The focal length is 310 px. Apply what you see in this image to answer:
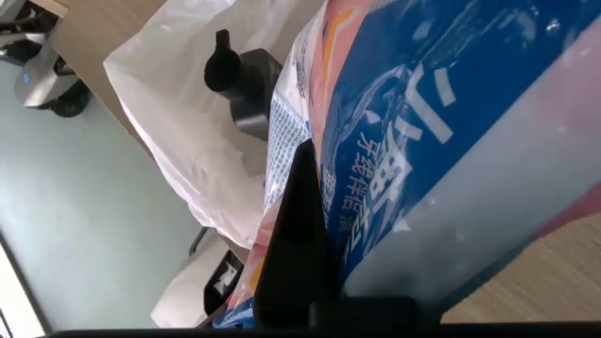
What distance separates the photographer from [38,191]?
1.58 m

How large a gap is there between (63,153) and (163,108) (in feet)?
5.46

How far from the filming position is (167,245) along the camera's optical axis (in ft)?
4.25

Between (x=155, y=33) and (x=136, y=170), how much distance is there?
49.25 inches

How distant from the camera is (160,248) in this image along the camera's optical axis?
4.276ft

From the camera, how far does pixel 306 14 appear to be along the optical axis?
31.4 centimetres

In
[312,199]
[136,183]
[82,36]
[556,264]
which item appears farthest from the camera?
[136,183]

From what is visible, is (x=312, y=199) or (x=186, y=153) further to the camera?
(x=186, y=153)

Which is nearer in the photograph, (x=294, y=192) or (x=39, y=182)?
(x=294, y=192)

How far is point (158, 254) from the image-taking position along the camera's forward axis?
1303mm

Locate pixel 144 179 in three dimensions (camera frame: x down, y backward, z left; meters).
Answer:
(0.051, -1.359, 0.691)

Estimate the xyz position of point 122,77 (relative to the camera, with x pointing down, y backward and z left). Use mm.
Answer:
(-85, -286, 166)

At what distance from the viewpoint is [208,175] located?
12.24 inches

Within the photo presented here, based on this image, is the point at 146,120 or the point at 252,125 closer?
the point at 252,125

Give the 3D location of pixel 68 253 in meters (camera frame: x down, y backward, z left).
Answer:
(0.400, -1.442, 1.096)

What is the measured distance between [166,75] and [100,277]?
142.5 cm

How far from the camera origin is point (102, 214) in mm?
1403

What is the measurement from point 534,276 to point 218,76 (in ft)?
0.93

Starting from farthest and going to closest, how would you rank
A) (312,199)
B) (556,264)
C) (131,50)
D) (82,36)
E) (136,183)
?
(136,183), (82,36), (131,50), (556,264), (312,199)

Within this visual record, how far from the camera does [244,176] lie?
1.108ft

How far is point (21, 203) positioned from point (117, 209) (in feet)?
2.29

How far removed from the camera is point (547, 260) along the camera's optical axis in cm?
24.0
